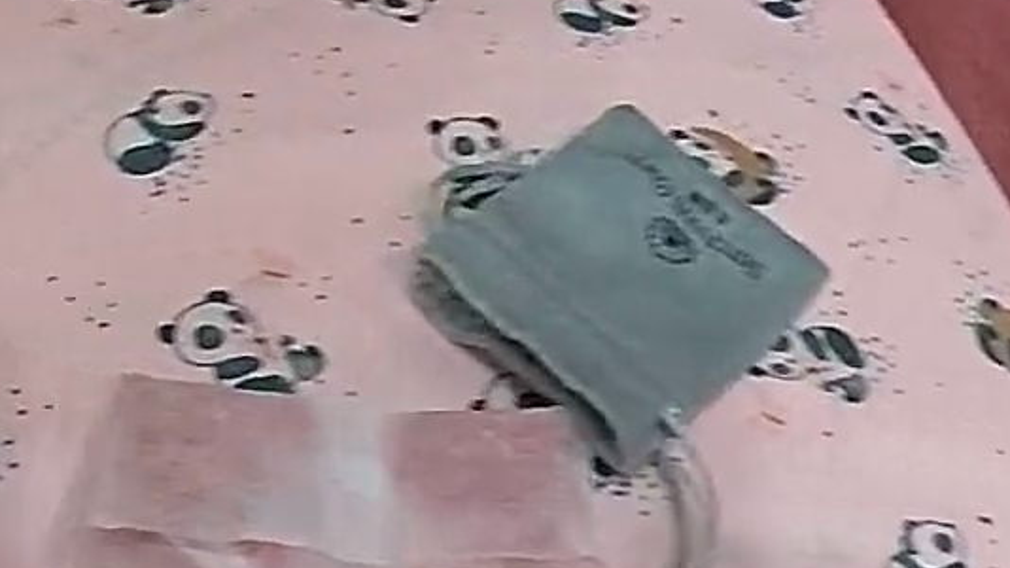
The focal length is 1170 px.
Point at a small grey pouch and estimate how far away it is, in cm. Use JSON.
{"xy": [604, 275], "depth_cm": 28.0}
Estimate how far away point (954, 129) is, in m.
0.370
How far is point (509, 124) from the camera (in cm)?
31.0
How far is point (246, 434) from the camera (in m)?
0.234
